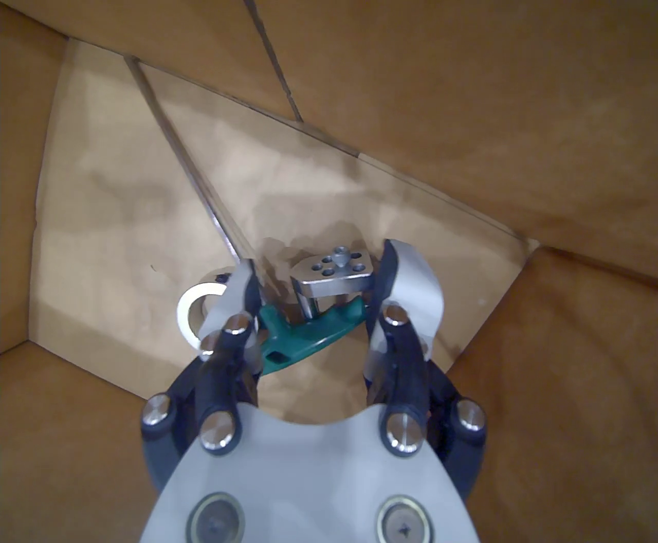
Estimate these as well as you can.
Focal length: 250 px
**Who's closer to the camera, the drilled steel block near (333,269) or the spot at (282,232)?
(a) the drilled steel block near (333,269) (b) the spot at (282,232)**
(a) the drilled steel block near (333,269)

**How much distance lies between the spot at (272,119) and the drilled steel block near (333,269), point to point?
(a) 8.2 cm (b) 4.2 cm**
(a) 8.2 cm

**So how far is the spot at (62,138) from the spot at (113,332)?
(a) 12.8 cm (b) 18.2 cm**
(a) 12.8 cm

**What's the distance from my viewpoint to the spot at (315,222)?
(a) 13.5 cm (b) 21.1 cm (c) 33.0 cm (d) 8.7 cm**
(a) 13.5 cm

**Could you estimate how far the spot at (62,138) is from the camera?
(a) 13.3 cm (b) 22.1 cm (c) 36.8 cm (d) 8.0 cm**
(a) 13.3 cm

